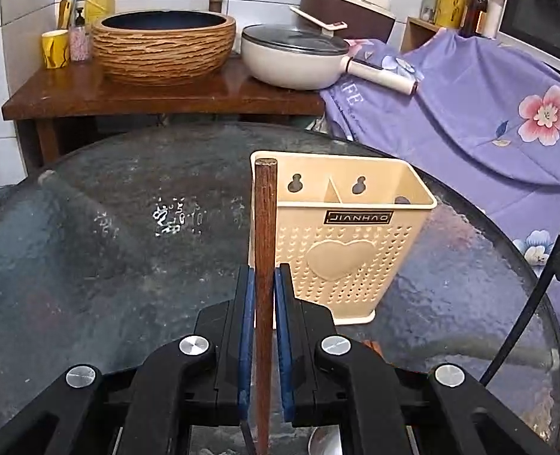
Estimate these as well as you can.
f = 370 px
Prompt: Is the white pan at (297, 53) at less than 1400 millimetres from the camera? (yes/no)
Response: Yes

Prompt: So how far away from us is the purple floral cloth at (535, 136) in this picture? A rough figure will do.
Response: 72 centimetres

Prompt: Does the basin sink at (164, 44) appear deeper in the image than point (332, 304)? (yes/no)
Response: Yes

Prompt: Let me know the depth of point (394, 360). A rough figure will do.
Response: 34 centimetres

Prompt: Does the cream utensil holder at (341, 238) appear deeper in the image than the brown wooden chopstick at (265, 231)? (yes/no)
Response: Yes

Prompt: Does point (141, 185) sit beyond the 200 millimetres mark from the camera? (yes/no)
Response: Yes

